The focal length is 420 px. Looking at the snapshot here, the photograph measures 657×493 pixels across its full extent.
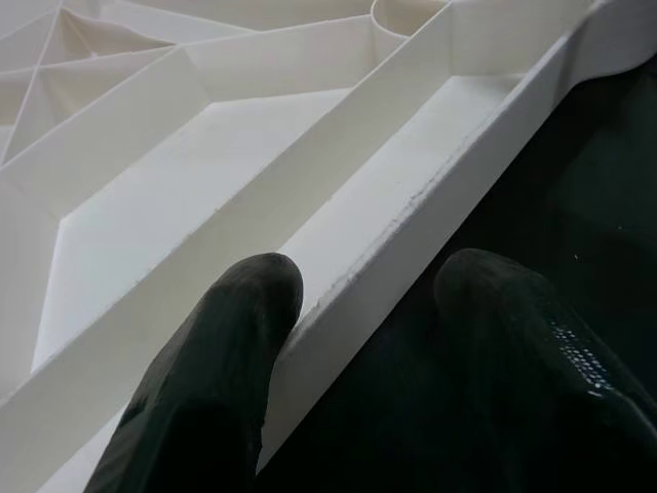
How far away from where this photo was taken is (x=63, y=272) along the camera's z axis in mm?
170

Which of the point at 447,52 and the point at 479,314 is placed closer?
the point at 479,314

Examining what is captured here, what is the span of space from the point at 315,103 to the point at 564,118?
107 mm

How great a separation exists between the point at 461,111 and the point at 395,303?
0.096m

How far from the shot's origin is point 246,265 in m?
0.087

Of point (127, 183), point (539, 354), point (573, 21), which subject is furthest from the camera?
point (127, 183)

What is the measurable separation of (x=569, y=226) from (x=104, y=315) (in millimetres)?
139

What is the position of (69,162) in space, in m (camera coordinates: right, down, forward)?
(-0.120, -0.037, 0.190)

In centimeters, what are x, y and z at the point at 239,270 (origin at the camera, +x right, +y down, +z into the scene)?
(-1.9, 0.5, 8.4)

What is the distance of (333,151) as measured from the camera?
0.518ft

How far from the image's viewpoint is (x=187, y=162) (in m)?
0.197

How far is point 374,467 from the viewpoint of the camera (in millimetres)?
100

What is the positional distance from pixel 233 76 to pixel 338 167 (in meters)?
0.092

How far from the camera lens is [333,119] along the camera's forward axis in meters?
0.156

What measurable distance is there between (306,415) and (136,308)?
5.4 cm

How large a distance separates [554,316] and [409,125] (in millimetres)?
130

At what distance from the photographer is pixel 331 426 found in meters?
0.109

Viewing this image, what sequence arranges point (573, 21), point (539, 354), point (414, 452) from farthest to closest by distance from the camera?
point (573, 21) > point (414, 452) > point (539, 354)

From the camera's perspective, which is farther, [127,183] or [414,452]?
[127,183]

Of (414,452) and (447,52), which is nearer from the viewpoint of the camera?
(414,452)

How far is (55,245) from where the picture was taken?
18.2 centimetres

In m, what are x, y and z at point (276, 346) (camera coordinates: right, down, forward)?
(-0.011, 0.021, 0.085)

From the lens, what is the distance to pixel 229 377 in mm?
61
